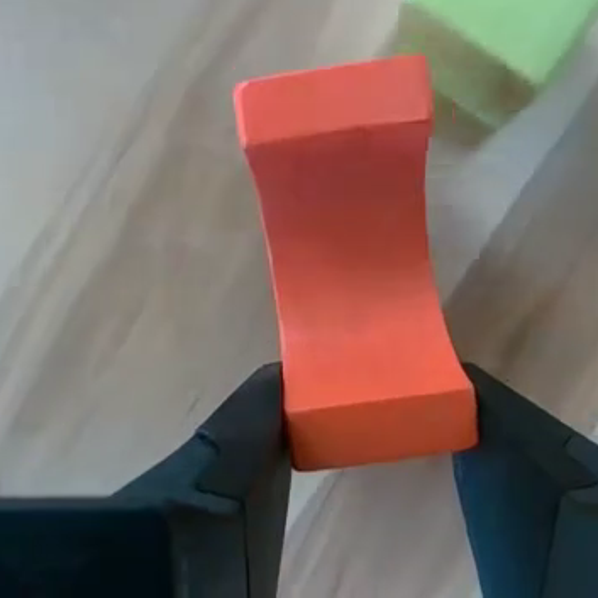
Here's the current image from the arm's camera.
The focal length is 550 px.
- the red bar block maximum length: 0.060m
